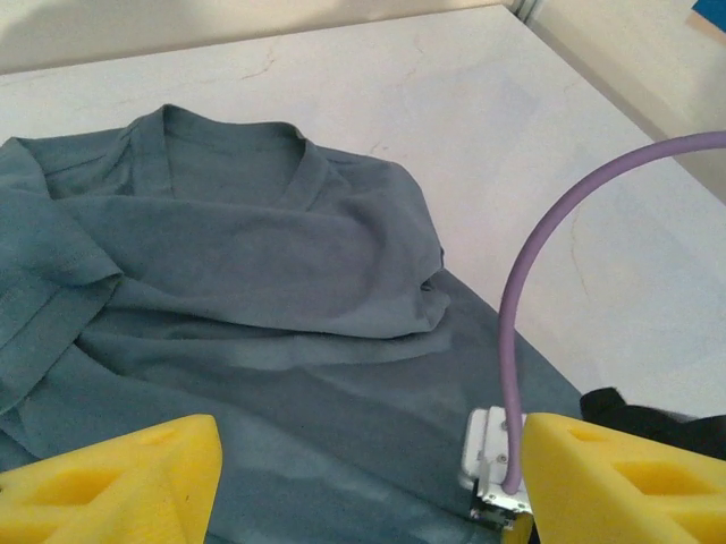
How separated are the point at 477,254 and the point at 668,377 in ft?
0.718

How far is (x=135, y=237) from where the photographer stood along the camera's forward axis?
1.162 ft

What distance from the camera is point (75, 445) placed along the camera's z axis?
11.43 inches

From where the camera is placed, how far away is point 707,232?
1.831ft

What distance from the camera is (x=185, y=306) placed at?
1.095 ft

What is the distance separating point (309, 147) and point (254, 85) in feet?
0.415

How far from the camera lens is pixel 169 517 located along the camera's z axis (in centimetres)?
7.3

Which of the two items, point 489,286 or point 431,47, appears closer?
point 489,286

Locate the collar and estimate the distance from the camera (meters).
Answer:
[233,149], 0.458 meters

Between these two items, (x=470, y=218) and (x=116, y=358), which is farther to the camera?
(x=470, y=218)

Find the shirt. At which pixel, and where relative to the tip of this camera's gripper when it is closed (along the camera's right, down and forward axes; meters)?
(261, 262), offset (-0.091, -0.043, 0.299)

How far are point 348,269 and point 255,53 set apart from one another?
1.071 feet

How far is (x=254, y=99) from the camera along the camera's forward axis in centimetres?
50.3

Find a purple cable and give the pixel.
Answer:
(525,258)

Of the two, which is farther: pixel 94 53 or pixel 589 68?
pixel 589 68

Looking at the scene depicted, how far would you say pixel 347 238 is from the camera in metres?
0.406

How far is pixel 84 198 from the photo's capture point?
0.357 m

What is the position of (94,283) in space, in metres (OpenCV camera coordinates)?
(-0.203, 0.009, 0.334)

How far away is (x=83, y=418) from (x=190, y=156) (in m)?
0.254

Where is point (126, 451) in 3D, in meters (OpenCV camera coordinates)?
(-0.040, 0.030, 0.075)
